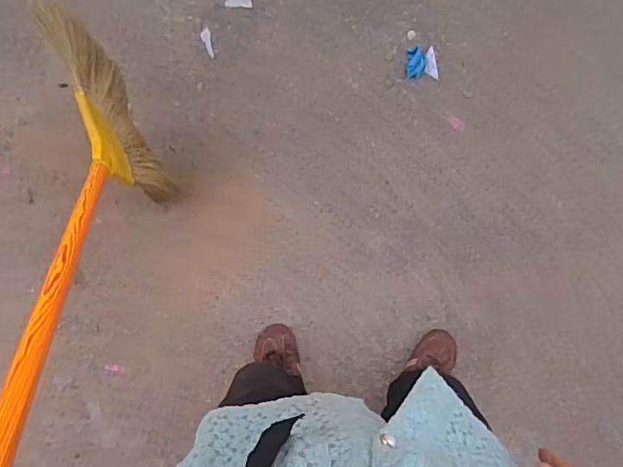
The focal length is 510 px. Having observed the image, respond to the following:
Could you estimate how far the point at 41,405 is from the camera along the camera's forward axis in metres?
1.163

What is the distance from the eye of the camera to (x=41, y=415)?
1163 millimetres

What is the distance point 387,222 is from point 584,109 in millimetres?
588

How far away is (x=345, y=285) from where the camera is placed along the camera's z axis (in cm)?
121.3

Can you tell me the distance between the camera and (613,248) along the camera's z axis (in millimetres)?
1249

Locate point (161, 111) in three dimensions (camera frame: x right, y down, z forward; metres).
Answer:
(-0.341, -0.279, 1.208)

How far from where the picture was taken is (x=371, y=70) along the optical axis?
4.046 ft

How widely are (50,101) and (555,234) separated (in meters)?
1.220

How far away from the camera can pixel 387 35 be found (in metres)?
1.232

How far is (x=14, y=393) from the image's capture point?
43.5 centimetres

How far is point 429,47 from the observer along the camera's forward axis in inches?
48.12

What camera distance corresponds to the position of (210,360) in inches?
47.29

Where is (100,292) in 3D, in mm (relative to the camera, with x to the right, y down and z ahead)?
(-472, 134, 1194)

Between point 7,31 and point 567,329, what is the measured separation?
1.471m

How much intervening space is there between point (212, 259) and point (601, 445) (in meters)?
1.081

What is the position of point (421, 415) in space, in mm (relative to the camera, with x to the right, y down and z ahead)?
(117, 193, 528)

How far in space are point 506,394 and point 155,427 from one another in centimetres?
83.7

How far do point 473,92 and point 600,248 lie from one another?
1.683 feet
